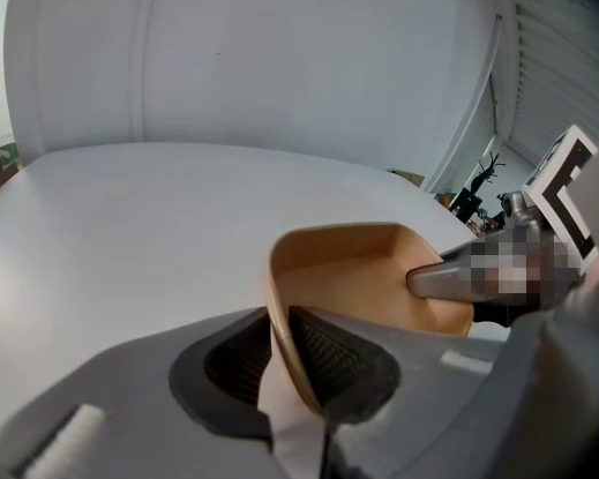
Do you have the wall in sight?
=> yes
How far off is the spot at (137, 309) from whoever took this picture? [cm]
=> 10.2 cm
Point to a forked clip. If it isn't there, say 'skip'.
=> skip
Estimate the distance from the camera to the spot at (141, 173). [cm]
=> 19.3 cm
